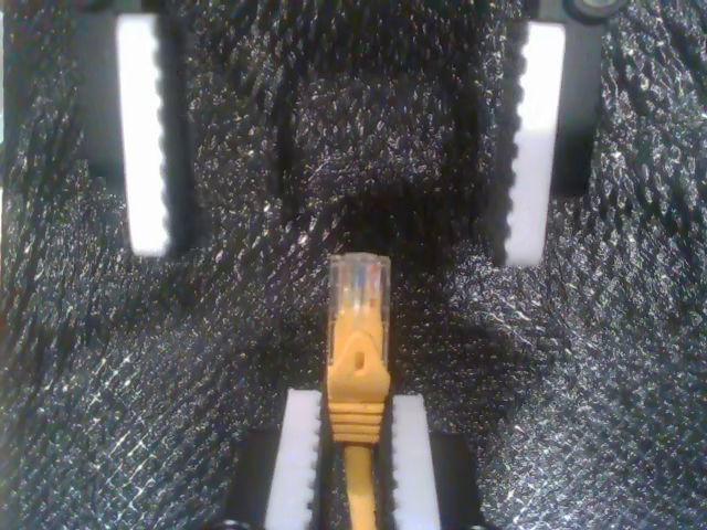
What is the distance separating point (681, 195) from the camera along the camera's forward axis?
0.34m

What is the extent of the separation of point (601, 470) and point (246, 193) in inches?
9.03

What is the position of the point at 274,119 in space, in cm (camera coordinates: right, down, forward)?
(-4.8, -7.9, 37.0)

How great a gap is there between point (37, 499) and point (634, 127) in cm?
37.3

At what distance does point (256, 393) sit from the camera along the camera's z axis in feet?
1.17

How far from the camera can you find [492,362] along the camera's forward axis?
13.42 inches

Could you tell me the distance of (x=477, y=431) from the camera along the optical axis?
33.8 centimetres

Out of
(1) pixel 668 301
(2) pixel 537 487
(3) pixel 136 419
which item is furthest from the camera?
(3) pixel 136 419

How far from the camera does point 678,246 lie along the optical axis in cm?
33.4

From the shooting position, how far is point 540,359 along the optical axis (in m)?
0.34

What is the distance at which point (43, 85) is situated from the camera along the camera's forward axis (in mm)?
394

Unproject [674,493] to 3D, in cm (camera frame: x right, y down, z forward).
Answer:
(14.8, 10.9, 32.1)

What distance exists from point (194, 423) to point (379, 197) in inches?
6.12

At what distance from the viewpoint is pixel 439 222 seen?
352mm

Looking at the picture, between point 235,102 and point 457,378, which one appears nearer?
point 457,378

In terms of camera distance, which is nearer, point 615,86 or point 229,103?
point 615,86

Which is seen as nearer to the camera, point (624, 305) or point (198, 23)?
point (624, 305)

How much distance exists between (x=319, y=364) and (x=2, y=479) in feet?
0.62

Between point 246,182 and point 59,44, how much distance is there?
0.472 feet

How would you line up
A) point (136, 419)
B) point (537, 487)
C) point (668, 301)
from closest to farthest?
point (537, 487), point (668, 301), point (136, 419)

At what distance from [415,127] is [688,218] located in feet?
0.47

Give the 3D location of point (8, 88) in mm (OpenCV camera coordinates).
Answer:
(-208, -102, 398)

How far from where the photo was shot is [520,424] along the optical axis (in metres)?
0.34
